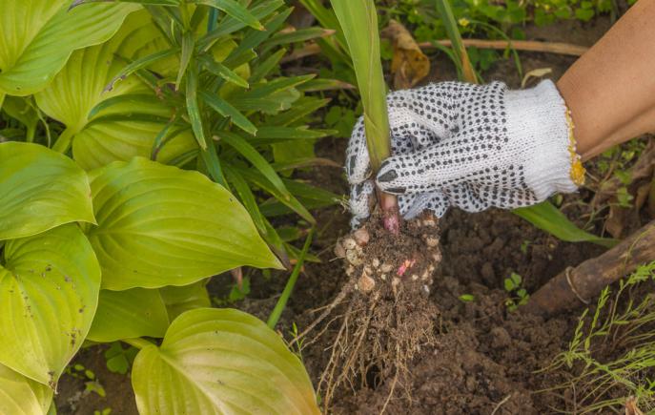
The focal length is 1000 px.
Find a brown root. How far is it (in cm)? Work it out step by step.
Pixel: (380, 307)
Endpoints: (325, 410), (409, 221)
Span in the image = √((409 − 325)² + (410 − 221)²) = 207 px
Actual span ≈ 16.3 cm
Depth = focal length × actual span ÷ span in the image = 1000 × 16.3 ÷ 207 = 78.7 cm
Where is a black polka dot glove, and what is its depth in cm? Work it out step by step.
Pixel: (468, 149)
Endpoints: (346, 164), (571, 135)
Span in the image = √((571 − 346)² + (164 − 135)²) = 227 px
Actual span ≈ 17.6 cm
Depth = focal length × actual span ÷ span in the image = 1000 × 17.6 ÷ 227 = 77.5 cm
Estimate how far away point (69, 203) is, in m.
0.73
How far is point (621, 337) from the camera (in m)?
0.81
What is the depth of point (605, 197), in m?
0.94
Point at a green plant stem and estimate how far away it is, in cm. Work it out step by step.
Pixel: (290, 283)
Endpoints: (271, 328), (314, 228)
Span in the image = √((314 − 271)² + (328 − 228)²) = 109 px
Actual span ≈ 8.8 cm
Depth = focal length × actual span ÷ span in the image = 1000 × 8.8 ÷ 109 = 80.7 cm
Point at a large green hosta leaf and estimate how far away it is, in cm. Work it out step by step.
Pixel: (168, 226)
Endpoints: (93, 209), (278, 262)
Span in the image = √((278 − 93)² + (262 − 209)²) = 192 px
Actual span ≈ 14.9 cm
Depth = focal length × actual span ÷ span in the image = 1000 × 14.9 ÷ 192 = 77.6 cm
